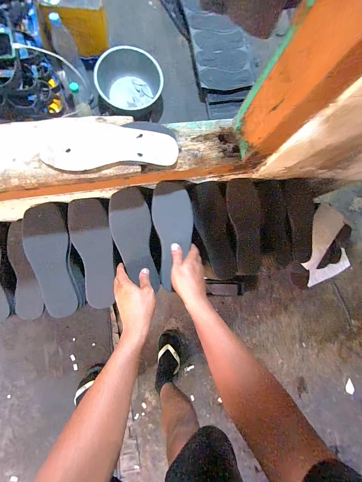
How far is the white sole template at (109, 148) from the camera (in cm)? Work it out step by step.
Opposite edges: (41, 147), (178, 147)
Actual size ≈ 26.9 cm
Size in the image = 178 - 41 = 137 px
Focal length ≈ 220 px
Distance from the camera = focal length * actual size / size in the image = 220 * 26.9 / 137 = 43.2 cm
